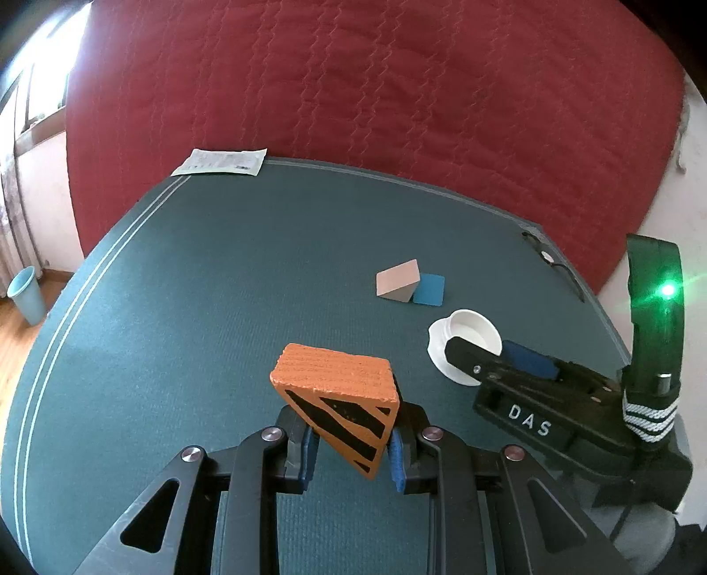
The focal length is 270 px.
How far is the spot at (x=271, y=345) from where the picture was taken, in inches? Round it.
7 in.

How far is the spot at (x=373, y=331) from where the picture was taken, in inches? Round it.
8 in.

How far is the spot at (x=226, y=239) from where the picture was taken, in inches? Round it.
9 in.

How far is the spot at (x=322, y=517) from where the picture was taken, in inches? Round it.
4 in.

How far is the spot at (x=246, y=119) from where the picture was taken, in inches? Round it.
14 in.

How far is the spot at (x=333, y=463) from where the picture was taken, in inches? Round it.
5 in.

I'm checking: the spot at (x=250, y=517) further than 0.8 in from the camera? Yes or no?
Yes.

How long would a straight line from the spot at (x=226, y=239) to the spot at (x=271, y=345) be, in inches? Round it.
5 in.

